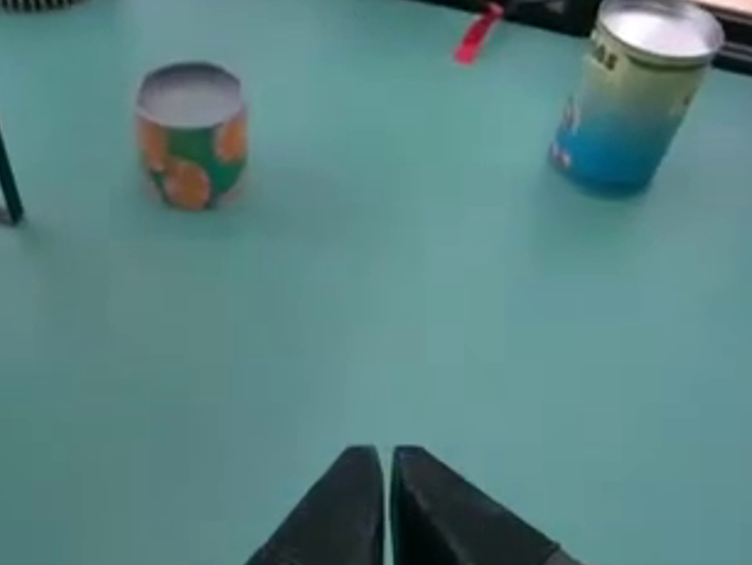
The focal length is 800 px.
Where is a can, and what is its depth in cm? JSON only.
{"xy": [654, 42], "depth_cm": 42.5}
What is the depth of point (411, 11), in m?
0.607
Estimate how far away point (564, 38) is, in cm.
59.7
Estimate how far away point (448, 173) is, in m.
0.491
